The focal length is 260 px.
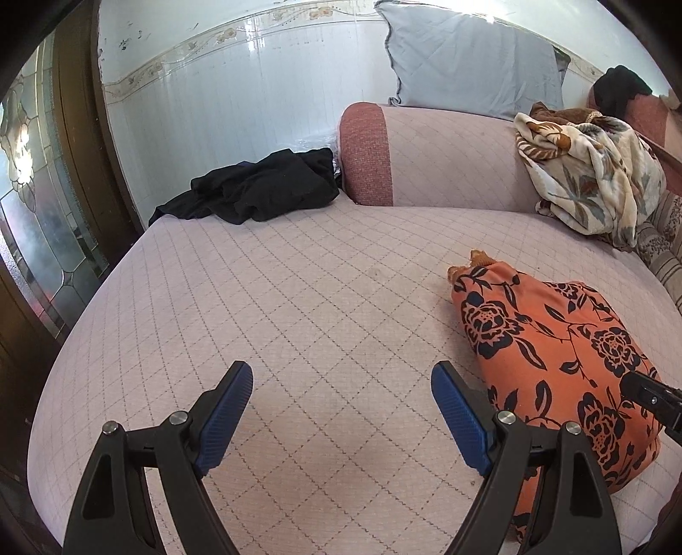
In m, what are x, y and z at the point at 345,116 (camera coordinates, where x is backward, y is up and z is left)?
(-0.554, 0.444, -0.012)

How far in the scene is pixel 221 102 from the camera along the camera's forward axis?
604 millimetres

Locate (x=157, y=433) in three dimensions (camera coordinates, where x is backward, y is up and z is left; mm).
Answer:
(-57, -43, 56)

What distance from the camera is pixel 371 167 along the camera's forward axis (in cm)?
50.0

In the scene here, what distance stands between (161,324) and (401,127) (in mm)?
573

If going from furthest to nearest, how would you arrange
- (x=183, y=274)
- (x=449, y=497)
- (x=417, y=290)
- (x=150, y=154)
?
(x=150, y=154) → (x=183, y=274) → (x=417, y=290) → (x=449, y=497)

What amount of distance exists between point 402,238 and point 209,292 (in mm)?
300

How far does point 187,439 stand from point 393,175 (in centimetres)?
55.1

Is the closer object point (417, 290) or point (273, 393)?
point (273, 393)

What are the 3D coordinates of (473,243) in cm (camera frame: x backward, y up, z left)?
(-38.4, 8.0, -21.8)

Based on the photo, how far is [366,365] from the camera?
238mm

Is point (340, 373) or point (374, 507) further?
point (340, 373)

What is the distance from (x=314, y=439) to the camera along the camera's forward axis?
0.608 ft

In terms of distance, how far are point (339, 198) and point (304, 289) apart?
29.2 cm

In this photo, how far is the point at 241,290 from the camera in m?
0.328

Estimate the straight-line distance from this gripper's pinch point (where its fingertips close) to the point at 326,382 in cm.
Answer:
10.6

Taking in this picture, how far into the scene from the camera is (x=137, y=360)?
0.244 meters

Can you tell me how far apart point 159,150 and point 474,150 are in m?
1.007

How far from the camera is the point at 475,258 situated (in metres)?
0.260

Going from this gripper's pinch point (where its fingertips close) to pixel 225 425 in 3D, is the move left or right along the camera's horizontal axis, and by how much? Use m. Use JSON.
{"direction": "left", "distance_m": 0.041}

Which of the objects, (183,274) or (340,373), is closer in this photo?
(340,373)

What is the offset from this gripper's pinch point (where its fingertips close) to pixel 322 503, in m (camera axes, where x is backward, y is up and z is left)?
(-0.013, -0.118, 0.013)

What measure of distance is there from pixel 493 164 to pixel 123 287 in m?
0.803

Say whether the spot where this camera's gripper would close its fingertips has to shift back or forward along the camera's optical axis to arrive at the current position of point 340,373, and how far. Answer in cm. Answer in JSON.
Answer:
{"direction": "forward", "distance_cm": 10.1}

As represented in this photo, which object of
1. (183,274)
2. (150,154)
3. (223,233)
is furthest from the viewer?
(150,154)

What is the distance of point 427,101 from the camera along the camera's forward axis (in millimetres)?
506

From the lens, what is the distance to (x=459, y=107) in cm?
49.8
